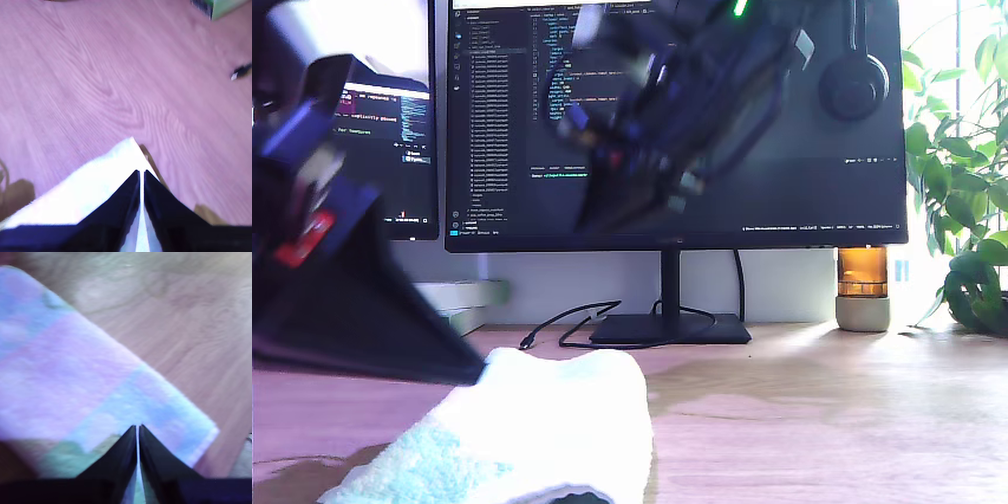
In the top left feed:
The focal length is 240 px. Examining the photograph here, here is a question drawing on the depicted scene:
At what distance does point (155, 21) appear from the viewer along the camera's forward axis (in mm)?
357

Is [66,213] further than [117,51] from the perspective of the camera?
No

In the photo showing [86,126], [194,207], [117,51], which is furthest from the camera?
[117,51]

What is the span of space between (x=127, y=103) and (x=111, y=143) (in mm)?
57

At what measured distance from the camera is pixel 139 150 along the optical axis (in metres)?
0.265

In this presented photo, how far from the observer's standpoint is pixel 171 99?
29.0 centimetres

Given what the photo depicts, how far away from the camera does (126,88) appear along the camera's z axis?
0.307 m

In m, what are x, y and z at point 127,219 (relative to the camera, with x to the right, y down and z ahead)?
(0.001, 0.033, 0.084)

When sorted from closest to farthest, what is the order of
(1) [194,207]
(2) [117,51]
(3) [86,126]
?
(1) [194,207] < (3) [86,126] < (2) [117,51]

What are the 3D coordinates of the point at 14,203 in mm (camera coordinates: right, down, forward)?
(-117, 82, 258)

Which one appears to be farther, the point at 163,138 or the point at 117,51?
the point at 117,51

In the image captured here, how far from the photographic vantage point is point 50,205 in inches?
9.81

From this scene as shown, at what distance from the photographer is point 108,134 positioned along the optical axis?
28.0 cm

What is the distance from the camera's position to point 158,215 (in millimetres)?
83

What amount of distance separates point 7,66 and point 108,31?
156 millimetres

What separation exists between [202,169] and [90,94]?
16.6 cm

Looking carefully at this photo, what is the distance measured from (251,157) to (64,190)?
0.199 m

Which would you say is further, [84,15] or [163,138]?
[84,15]

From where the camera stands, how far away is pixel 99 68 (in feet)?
1.081

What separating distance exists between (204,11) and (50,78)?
243 mm

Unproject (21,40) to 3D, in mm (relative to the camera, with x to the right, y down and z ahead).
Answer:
(-160, -133, 378)

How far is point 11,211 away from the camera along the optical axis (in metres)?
0.254

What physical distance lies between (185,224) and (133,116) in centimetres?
21.5
